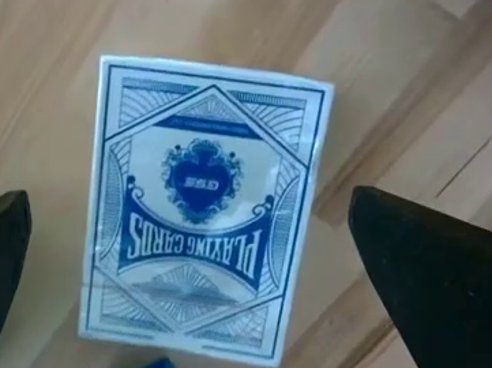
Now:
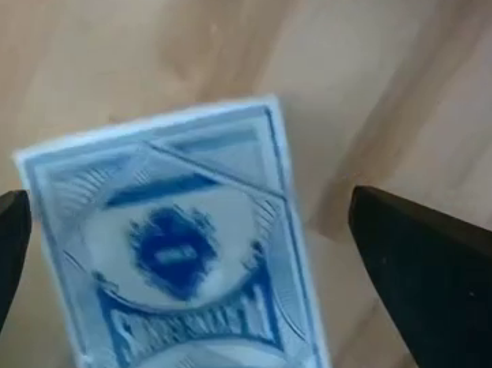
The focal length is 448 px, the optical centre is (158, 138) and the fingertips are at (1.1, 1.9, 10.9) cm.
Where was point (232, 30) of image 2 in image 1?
[272, 33]
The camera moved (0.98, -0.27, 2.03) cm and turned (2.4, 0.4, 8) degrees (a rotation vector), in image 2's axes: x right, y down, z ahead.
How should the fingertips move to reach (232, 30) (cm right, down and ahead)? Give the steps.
Match in image 1: (272, 33)
Lens distortion: small
Without the rotation = (272, 33) rotated by (-2.4, -0.4, -8) degrees = (253, 38)
Parallax in x = 253 - 232 = 21 px
Pixels from centre = 253 - 158 = 95 px
Depth = (focal length · move right - pixels from centre · move ahead) / parallax = (448 · 0.98 - 95 · 2.03) / 21 = (439.04 - 192.85) / 21 = 246.19 / 21 = 11.7 cm
Right of the camera = (x - centre x) · depth / focal length = (232 - 158) · 11.7 / 448 = 1.9 cm
Down from the camera = (y - centre y) · depth / focal length = (30 - 138) · 11.7 / 448 = -2.8 cm
From the fingertips = (right, down, depth) - fingertips = (1.9, -2.8, 11.7) - (1.1, 1.9, 10.9) = (0.8, -4.7, 0.8) cm
Between the fingers? no
